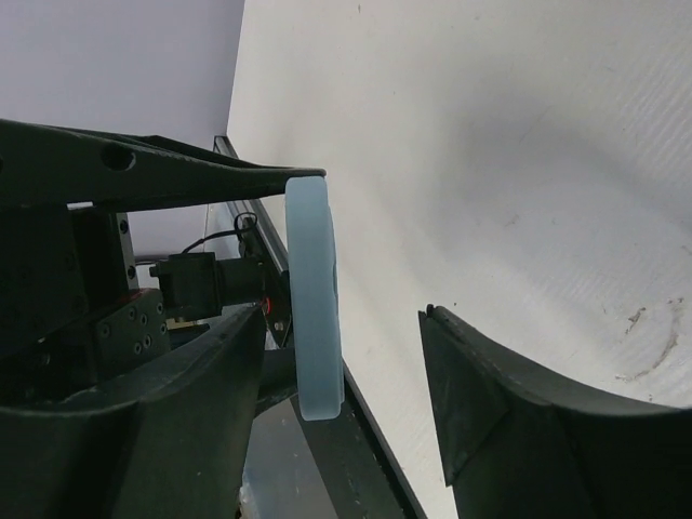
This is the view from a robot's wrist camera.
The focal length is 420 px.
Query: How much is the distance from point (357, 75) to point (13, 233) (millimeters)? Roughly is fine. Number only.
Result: 298
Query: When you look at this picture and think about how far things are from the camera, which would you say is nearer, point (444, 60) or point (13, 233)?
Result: point (13, 233)
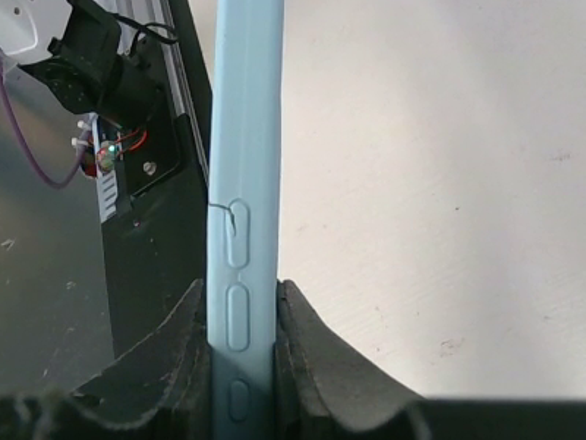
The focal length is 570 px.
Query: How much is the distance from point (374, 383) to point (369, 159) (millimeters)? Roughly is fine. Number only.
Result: 367
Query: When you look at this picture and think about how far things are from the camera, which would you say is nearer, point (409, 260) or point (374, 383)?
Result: point (374, 383)
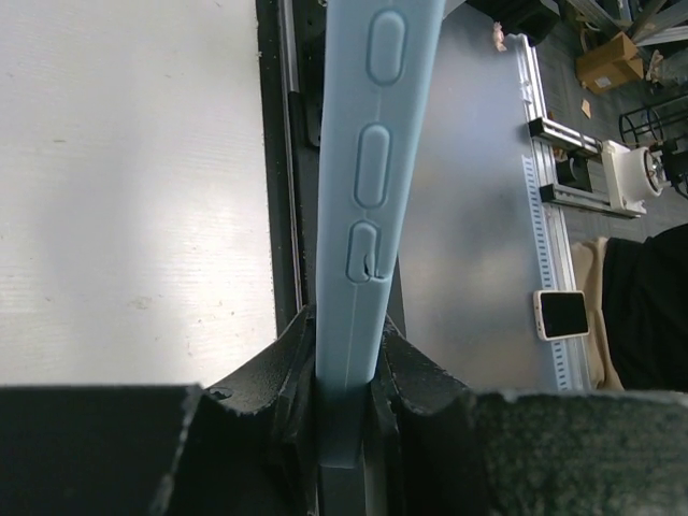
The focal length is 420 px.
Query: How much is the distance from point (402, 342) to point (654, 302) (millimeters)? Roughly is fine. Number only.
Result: 908
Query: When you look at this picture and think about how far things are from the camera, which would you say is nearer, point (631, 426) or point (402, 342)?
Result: point (631, 426)
